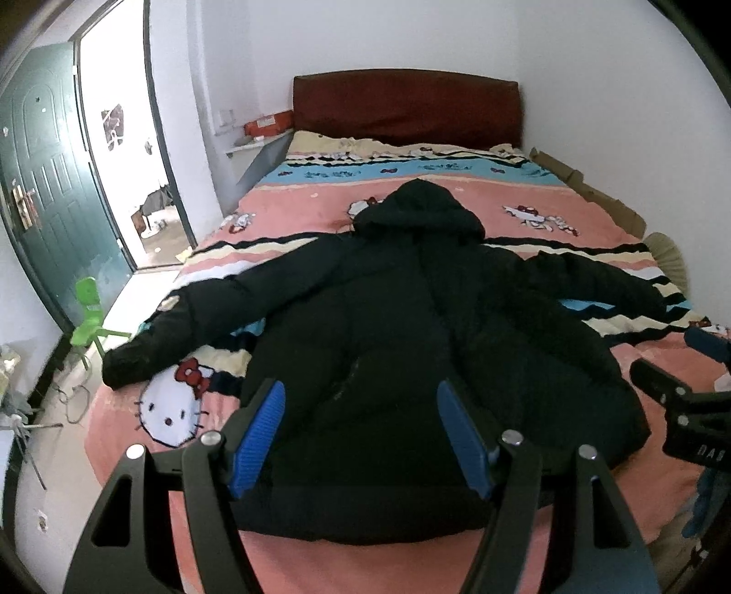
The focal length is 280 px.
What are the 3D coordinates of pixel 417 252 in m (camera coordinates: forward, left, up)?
(0.567, -0.116, 0.116)

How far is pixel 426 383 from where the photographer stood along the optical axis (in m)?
0.30

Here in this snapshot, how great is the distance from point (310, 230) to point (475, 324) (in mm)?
500

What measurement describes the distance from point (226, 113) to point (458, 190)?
1255mm

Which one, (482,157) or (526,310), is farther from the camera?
(482,157)

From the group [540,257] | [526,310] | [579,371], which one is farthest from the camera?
[540,257]

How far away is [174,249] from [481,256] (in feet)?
7.12

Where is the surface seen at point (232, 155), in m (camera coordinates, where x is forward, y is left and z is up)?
(1.268, 0.717, 0.853)

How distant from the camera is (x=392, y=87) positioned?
1.28 metres

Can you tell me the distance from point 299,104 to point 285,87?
0.22m

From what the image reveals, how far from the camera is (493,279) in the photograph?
1.640ft

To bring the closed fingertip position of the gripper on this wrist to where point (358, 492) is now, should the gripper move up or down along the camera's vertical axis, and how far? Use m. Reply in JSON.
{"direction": "down", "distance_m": 0.123}

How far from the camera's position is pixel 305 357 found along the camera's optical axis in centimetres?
34.9

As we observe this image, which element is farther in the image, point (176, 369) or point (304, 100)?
point (304, 100)

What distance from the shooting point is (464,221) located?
0.58 metres

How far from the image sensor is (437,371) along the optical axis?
1.044ft

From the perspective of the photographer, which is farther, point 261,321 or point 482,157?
point 482,157

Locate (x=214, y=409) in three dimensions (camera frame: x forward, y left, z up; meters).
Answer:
(0.323, 0.197, -0.135)

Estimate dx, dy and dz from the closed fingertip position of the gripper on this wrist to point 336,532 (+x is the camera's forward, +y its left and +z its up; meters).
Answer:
(0.052, 0.021, -0.155)

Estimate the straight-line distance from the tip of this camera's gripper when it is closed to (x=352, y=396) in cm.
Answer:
17.3

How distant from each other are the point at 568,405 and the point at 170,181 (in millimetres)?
1746

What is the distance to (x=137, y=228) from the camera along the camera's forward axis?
2062 millimetres

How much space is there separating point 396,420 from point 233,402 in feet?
0.72

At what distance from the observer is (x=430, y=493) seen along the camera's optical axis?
0.20 m

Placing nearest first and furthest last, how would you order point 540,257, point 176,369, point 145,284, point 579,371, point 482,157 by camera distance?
point 579,371 → point 176,369 → point 540,257 → point 482,157 → point 145,284

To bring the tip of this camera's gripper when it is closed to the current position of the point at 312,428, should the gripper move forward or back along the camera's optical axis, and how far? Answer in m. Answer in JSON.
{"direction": "forward", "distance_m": 0.135}

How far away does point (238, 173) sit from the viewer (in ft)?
4.44
